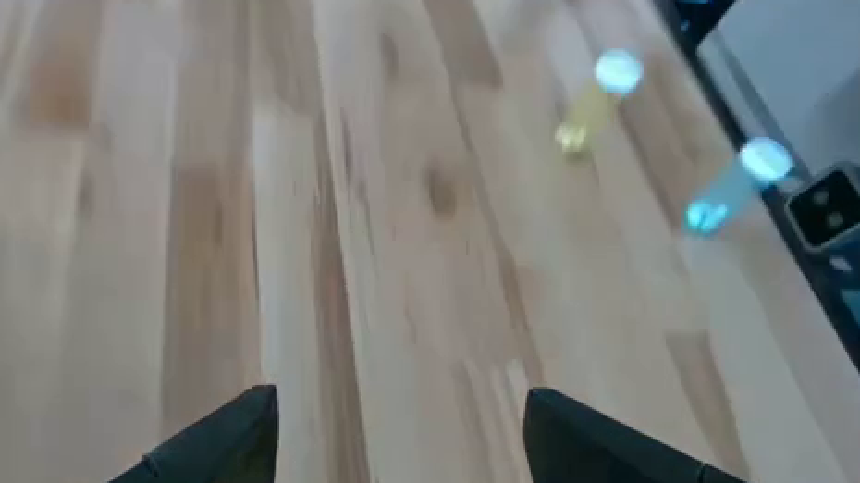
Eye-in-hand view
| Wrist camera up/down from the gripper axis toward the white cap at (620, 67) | up |
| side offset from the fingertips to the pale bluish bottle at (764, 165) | 0.224 m to the right |
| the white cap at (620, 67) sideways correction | 0.146 m to the right |
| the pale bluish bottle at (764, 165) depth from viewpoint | 0.344 m |
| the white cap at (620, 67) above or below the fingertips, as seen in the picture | above |
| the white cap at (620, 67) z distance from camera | 0.357 m |
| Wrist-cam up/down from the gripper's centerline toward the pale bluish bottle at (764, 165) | up |
